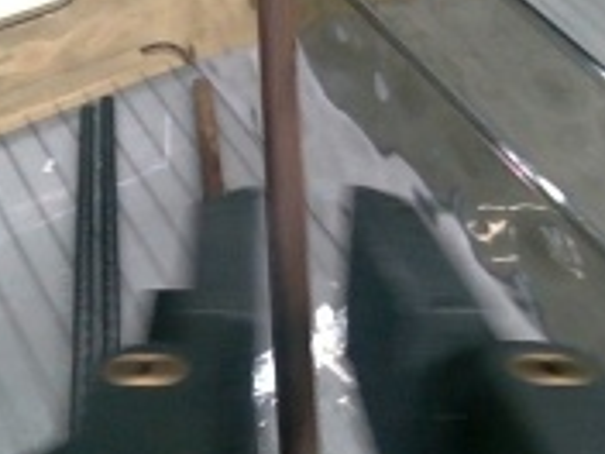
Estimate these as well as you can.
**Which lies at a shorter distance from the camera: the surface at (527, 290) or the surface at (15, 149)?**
The surface at (527, 290).

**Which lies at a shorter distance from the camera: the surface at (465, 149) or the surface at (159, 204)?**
The surface at (465, 149).

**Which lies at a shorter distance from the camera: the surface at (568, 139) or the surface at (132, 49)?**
The surface at (568, 139).

